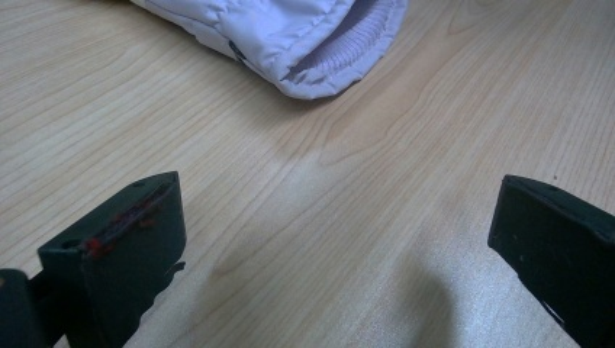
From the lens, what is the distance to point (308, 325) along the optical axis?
0.099 meters

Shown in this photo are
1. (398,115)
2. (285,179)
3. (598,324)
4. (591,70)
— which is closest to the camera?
(598,324)

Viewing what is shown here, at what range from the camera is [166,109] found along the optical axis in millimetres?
150

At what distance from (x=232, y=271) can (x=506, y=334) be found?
3.59 inches

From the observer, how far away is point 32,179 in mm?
126

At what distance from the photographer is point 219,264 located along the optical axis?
109 millimetres

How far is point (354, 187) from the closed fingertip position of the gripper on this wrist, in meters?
0.018

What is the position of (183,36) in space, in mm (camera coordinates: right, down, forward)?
(-73, -81, 184)

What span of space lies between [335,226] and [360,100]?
0.070 metres

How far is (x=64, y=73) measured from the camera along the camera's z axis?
0.534ft

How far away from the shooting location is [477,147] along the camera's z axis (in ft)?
0.467

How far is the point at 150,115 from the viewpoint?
0.148 m

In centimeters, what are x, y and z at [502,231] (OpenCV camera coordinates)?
(5.3, 1.5, 8.5)

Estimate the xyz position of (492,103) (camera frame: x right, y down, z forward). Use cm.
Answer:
(9.4, -3.6, 15.9)

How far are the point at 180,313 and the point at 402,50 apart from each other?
0.563ft

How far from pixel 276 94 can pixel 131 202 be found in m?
0.104

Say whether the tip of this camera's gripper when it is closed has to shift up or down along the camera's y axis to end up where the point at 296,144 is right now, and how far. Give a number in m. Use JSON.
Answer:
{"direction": "up", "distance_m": 0.021}

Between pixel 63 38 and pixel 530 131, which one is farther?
pixel 63 38

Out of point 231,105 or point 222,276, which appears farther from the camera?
point 231,105

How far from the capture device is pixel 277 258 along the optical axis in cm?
11.1

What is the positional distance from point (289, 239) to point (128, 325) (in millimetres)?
60

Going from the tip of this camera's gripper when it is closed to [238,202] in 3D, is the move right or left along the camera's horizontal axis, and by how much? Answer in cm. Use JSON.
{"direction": "left", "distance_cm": 3.7}

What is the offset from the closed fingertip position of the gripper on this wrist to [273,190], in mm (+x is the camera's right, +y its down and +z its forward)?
(-23, -1, 13)

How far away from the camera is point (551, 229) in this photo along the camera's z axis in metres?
0.069

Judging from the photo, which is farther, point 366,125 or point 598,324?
point 366,125

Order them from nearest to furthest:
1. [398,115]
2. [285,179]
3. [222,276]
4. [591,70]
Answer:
1. [222,276]
2. [285,179]
3. [398,115]
4. [591,70]

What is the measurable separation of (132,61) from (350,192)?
0.138 m
